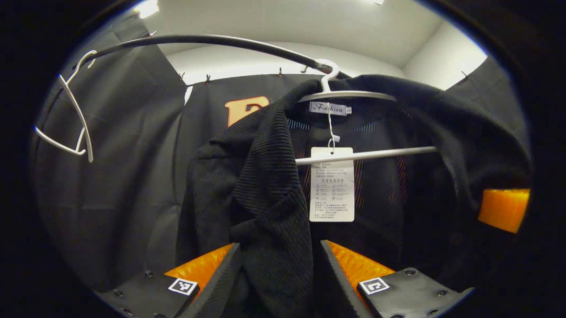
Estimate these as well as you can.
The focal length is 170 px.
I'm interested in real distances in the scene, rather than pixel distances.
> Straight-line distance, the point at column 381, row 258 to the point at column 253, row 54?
190.0 centimetres
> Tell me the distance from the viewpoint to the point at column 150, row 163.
67.2 centimetres
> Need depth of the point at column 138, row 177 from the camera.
57.4 centimetres
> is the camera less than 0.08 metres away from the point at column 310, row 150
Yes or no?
no
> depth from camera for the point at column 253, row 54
139.6 centimetres
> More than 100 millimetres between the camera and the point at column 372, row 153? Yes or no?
yes
